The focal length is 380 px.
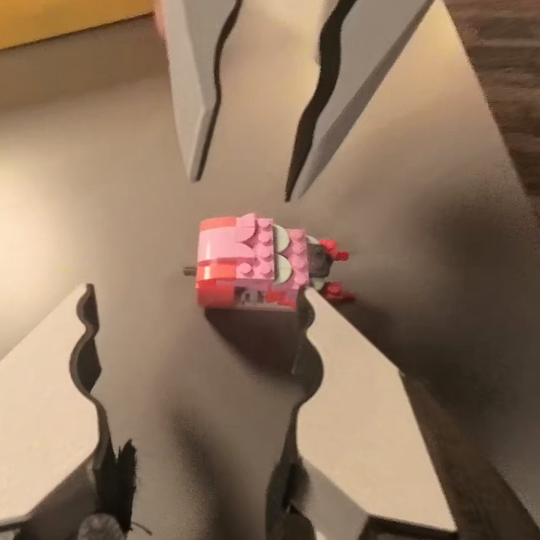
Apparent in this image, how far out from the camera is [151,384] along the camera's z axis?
16.4 centimetres

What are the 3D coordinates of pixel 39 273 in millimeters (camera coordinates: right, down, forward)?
(-127, 3, 187)

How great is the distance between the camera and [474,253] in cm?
24.1

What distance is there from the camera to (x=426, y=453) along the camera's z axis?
0.074m

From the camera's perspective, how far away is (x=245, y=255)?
0.522 ft

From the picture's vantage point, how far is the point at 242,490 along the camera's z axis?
14.6 cm

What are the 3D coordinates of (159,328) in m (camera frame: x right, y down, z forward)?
(-0.058, 0.031, 0.181)

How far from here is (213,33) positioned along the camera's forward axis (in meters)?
0.113

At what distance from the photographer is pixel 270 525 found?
0.460ft

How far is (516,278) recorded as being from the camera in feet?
0.768

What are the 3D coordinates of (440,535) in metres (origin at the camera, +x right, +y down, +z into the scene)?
(0.026, 0.043, 0.060)

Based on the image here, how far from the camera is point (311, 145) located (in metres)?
0.130
